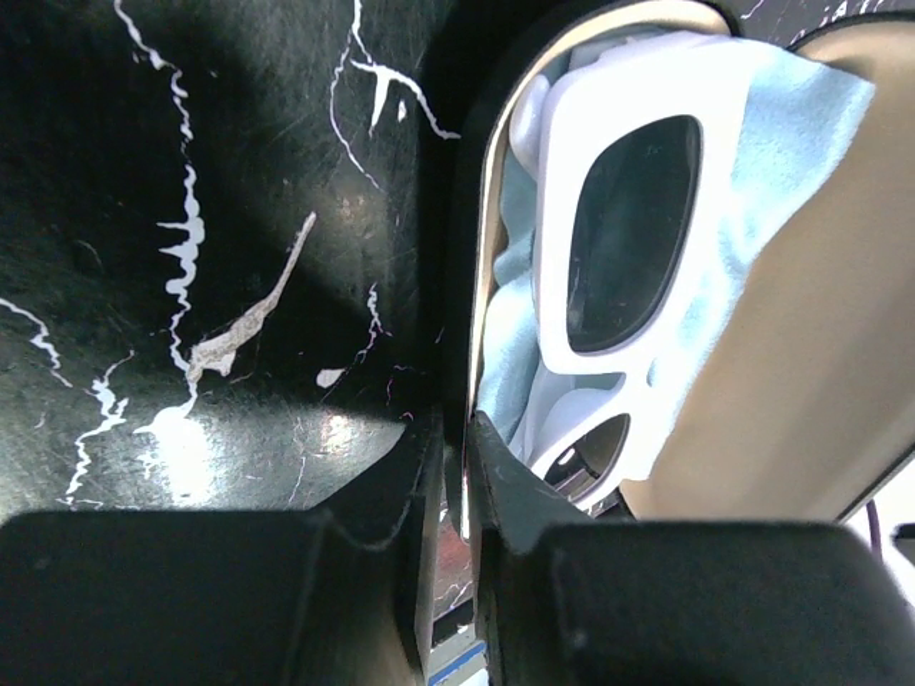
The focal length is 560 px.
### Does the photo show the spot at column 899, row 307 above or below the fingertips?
above

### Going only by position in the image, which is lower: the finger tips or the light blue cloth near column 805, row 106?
the finger tips

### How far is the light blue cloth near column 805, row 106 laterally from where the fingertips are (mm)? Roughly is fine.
64 mm to the right

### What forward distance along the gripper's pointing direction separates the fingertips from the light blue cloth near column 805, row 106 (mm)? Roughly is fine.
16 mm

